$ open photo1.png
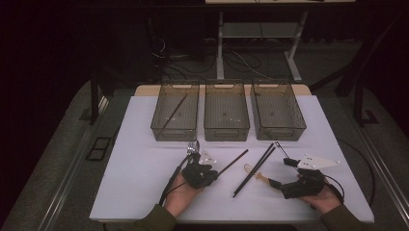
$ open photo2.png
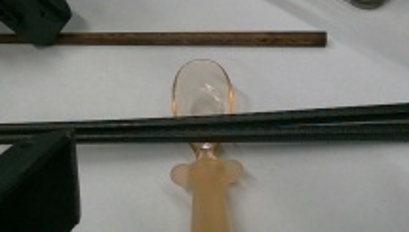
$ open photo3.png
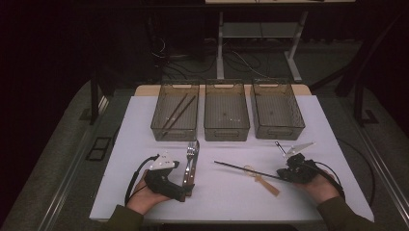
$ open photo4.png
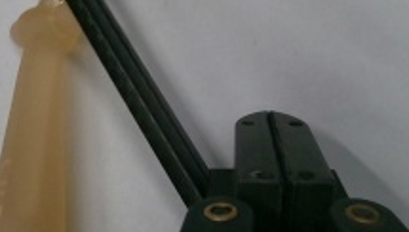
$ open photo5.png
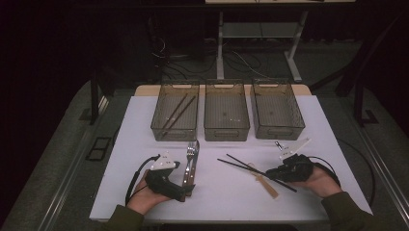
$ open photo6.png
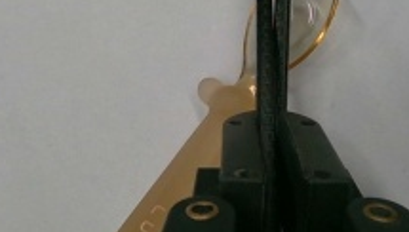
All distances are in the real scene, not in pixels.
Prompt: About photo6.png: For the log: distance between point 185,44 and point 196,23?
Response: around 0.9 cm

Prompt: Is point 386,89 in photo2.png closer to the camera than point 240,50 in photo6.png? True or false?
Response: false

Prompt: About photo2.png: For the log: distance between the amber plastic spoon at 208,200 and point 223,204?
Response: around 0.6 cm

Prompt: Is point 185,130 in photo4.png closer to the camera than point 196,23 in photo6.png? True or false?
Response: true

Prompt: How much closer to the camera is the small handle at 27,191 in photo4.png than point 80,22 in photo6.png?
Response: 4.8 cm

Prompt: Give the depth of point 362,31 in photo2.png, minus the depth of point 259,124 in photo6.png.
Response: 11.3 cm

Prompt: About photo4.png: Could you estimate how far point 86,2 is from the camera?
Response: around 11.9 cm

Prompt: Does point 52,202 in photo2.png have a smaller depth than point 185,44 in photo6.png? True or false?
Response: true

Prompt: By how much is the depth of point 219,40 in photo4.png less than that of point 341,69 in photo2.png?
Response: 7.8 cm

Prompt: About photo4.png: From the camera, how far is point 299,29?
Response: around 11.6 cm

